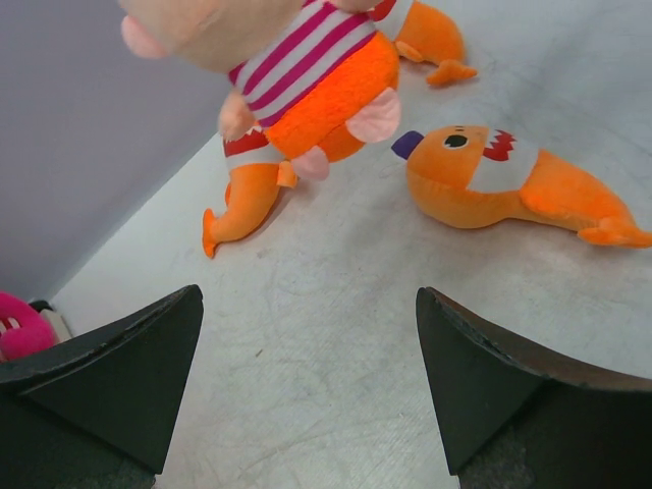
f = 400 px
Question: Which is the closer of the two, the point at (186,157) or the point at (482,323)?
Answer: the point at (482,323)

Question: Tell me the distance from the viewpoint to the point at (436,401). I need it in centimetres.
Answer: ~12.6 centimeters

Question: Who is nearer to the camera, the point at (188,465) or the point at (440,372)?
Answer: the point at (440,372)

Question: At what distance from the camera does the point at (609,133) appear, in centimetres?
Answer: ~43.3 centimeters

